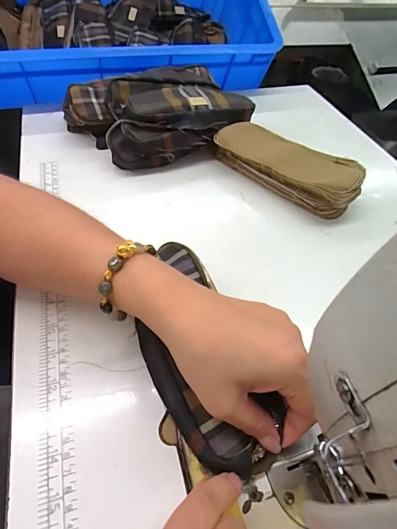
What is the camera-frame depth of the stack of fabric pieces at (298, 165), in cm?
42.4
